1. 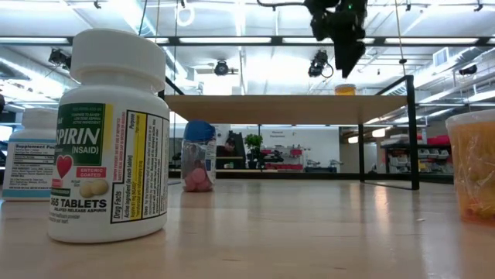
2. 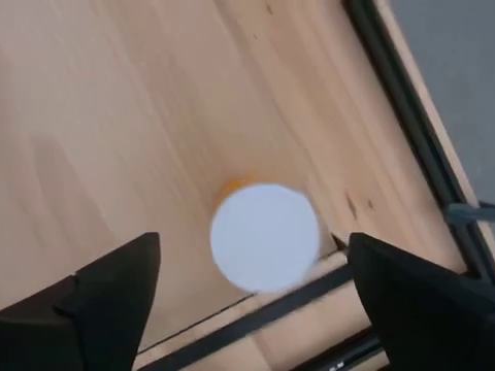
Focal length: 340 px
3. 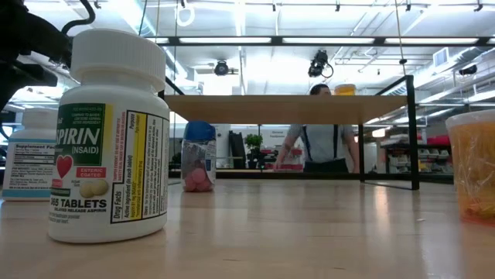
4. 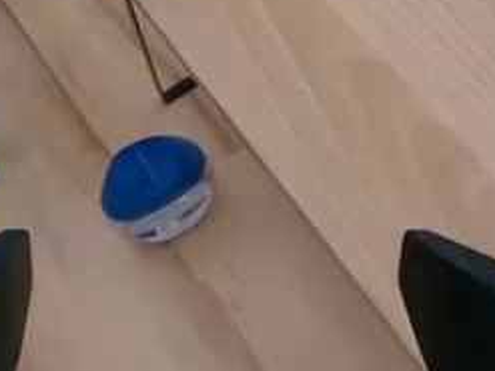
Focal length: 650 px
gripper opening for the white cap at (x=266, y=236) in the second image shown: 4.5 centimeters
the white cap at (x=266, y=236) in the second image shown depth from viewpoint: 13.9 centimeters
